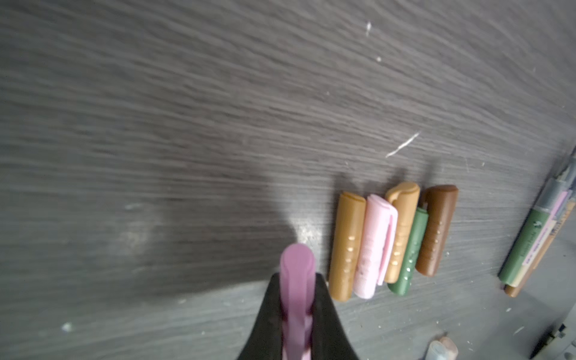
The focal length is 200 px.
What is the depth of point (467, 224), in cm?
16.1
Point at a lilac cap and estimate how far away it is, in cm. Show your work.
Location: (298, 277)
Edges: (280, 301), (313, 301)
Apparent size = 313 - 280 = 33 px
Real size ≈ 1.2 cm
Depth = focal length × real size / apparent size = 200 × 1.2 / 33 = 7.3 cm
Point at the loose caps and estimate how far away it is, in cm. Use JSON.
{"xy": [389, 238], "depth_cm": 11.0}
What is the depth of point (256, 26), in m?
0.07
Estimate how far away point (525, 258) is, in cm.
20.7
